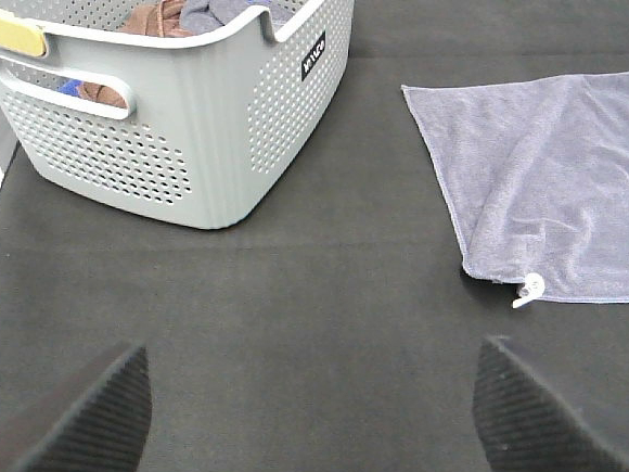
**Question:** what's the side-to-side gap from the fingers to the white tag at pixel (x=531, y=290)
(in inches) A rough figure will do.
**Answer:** right 7 in

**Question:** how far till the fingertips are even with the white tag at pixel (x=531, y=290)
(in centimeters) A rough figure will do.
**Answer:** 26 cm

